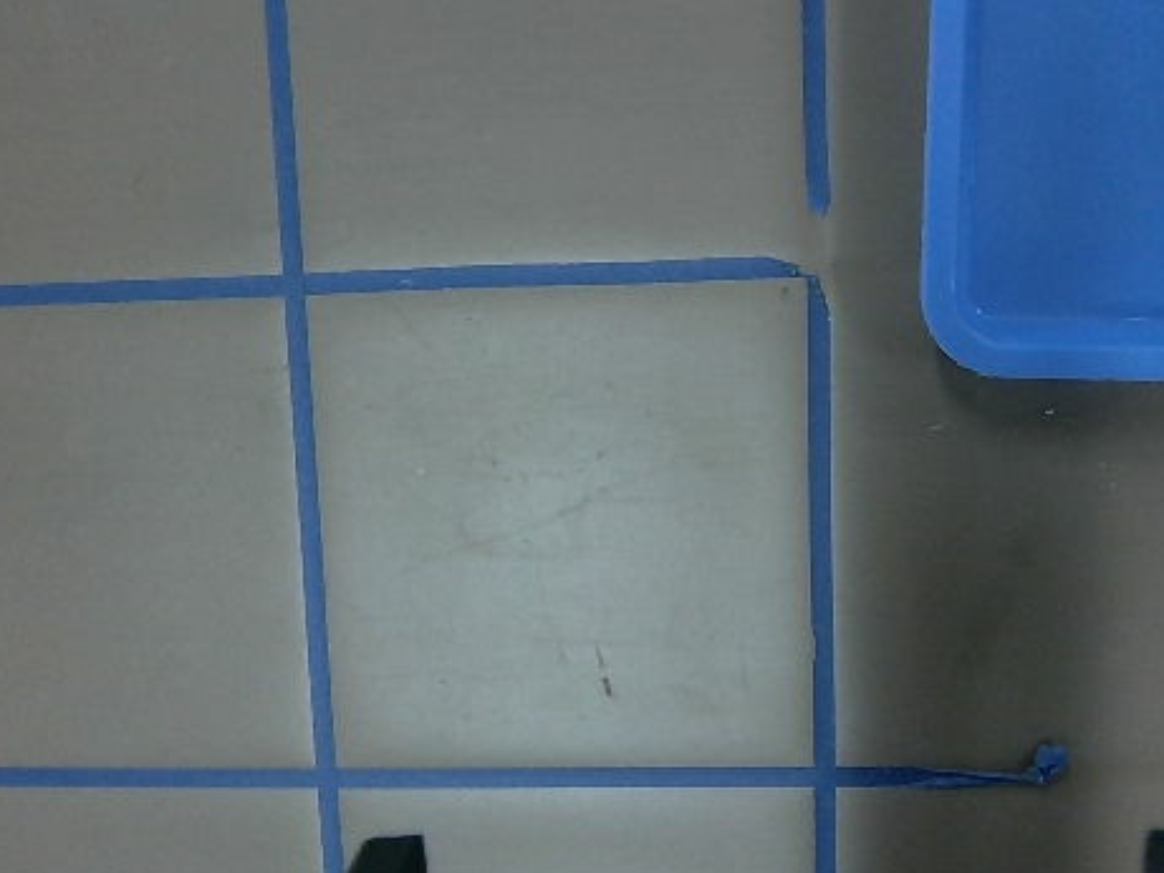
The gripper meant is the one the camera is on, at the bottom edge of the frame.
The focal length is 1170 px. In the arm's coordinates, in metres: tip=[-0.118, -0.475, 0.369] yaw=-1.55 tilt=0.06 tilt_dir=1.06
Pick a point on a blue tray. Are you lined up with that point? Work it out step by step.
Blue tray: at (1129, 230)
Where the gripper would land: (780, 483)
Error right in the picture ≈ 0.154 m
Error up in the picture ≈ 0.110 m
Picture right, in the arm's axes = (cos(yaw), sin(yaw)) = (cos(-1.55), sin(-1.55)) = (0.021, -1.000)
Picture up, in the arm's axes = (-sin(yaw), cos(yaw)) = (1.000, 0.021)
Move = error right × picture right + error up × picture up = 0.154 × (0.021, -1.000) + 0.110 × (1.000, 0.021) = (0.113, -0.152) m
Target = tip + move = (-0.118, -0.475) + (0.113, -0.152) = (-0.005, -0.627) m
Length of the move = √(0.113² + (-0.152)²) = 0.189 m
Lined up (within 0.02 m)? 0.189 ≥ 0.02, so no
